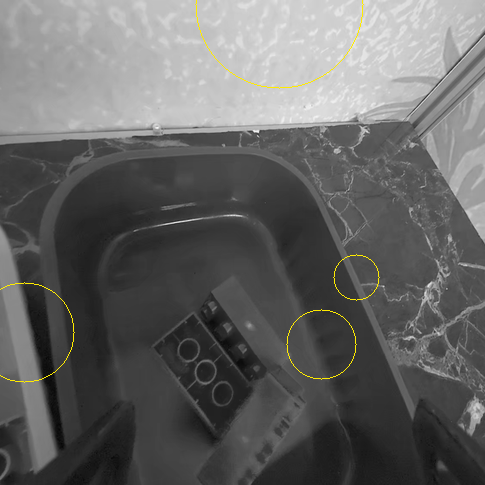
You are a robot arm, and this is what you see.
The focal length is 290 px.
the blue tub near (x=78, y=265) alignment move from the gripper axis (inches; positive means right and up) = (-4, +0)
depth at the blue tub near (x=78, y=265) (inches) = 6
